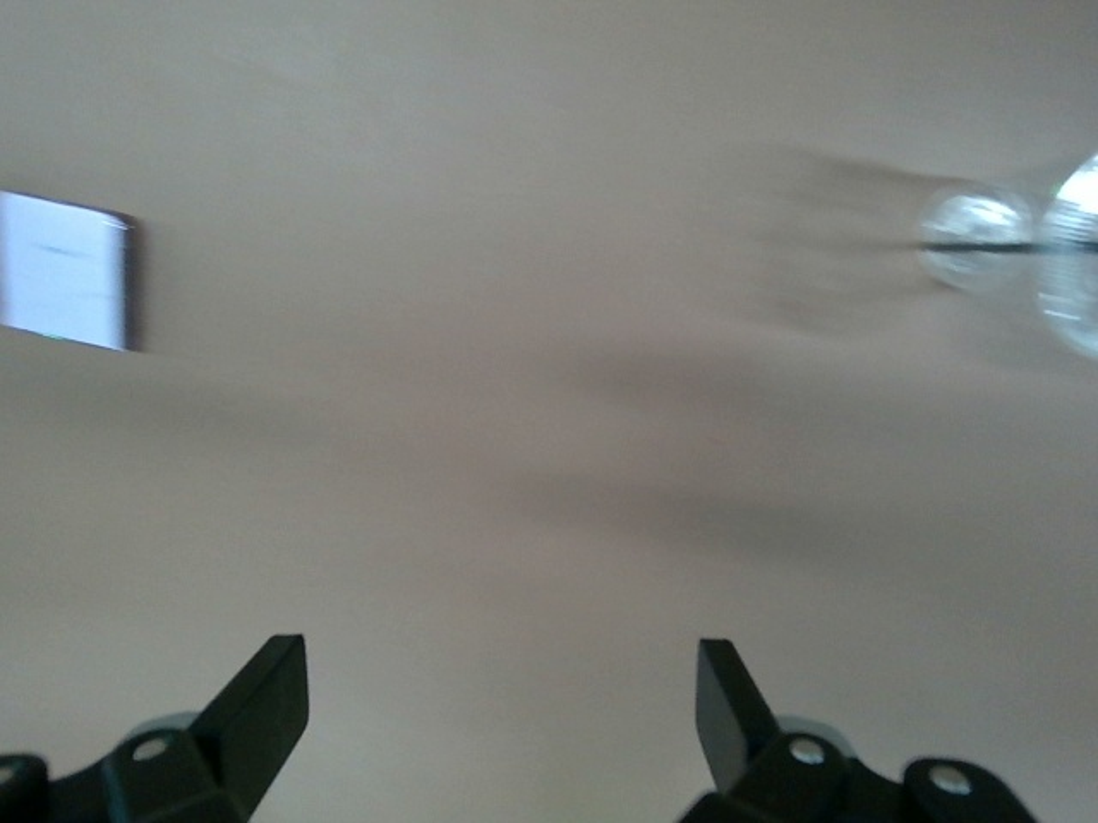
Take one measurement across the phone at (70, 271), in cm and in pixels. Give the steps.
Real size ≈ 8.4 cm
Endpoints: (70, 204), (70, 340)
Apparent size = 340 - 204 = 136 px
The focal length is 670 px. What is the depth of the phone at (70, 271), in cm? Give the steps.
Distance from the camera = focal length * real size / apparent size = 670 * 8.4 / 136 = 41.4 cm
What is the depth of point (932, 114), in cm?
37.6
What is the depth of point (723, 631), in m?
0.480
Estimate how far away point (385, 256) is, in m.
0.411
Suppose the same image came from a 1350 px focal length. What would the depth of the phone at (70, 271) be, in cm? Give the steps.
Distance from the camera = focal length * real size / apparent size = 1350 * 8.4 / 136 = 83.4 cm
